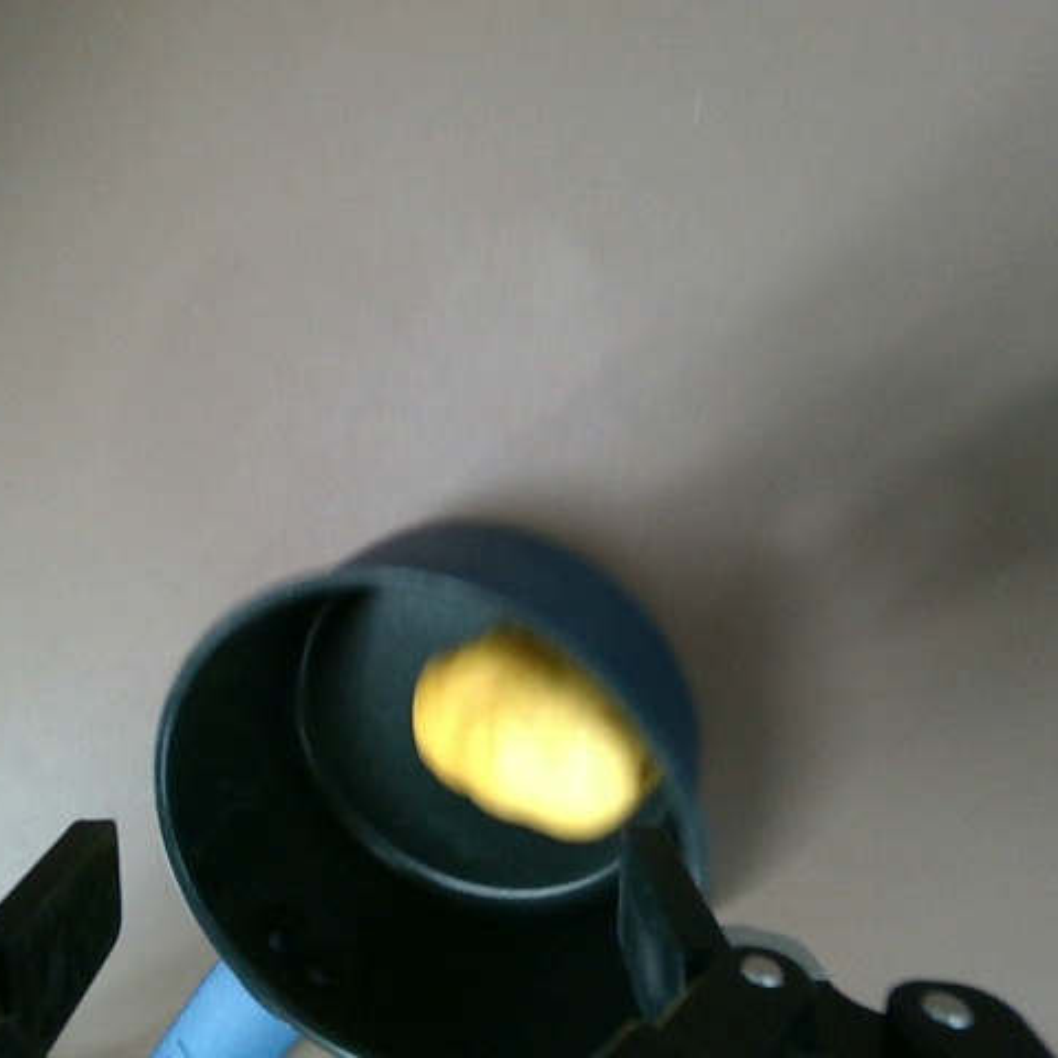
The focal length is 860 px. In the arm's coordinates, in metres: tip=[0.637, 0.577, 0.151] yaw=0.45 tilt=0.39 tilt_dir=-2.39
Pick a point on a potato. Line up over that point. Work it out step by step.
Potato: pixel (519, 728)
Spot straight below the gripper: (523, 650)
Gap right in the picture ≈ 0.002 m
Gap up in the picture ≈ -0.021 m
Picture right, in the arm's axes = (cos(yaw), sin(yaw)) = (cos(0.45), sin(0.45)) = (0.900, 0.435)
Picture up, in the arm's axes = (-sin(yaw), cos(yaw)) = (-0.435, 0.900)
Move = gap right · picture right + gap up · picture up = 0.002 · (0.900, 0.435) + (-0.021) · (-0.435, 0.900) = (0.011, -0.018) m
New position = tip + move = (0.637, 0.577) + (0.011, -0.018) = (0.648, 0.559) m
Distance to move = √(0.011² + (-0.018)²) = 0.021 m
Lined up already (within 0.02 m)? 0.021 ≥ 0.02, so no
